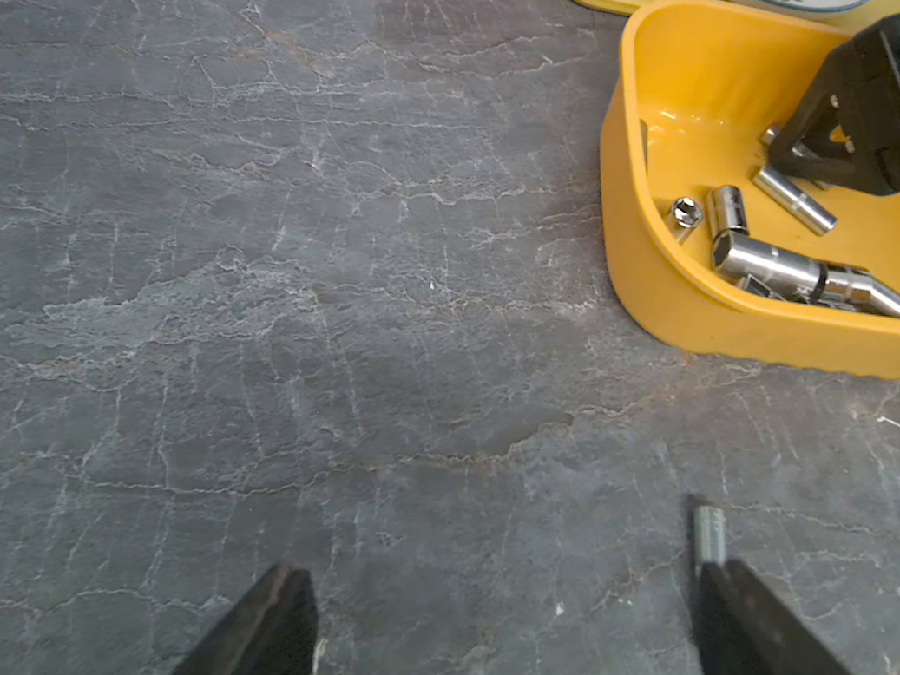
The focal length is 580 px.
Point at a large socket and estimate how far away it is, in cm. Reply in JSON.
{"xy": [766, 262], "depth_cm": 27.4}
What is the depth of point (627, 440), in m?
0.241
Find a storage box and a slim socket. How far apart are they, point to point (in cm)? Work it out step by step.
Storage box: pixel (666, 290), depth ≈ 22.3 cm
Slim socket: pixel (793, 199), depth ≈ 31.5 cm
Difference across the image ≈ 10.3 cm
Depth difference = 31.5 - 22.3 = 9.2 cm
Total distance = √(difference across the image² + depth difference²) = √(10.3² + 9.2²) = 13.8 cm
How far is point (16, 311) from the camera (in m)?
0.215
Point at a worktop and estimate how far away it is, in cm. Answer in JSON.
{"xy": [127, 181], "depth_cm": 24.9}
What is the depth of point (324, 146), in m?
0.280
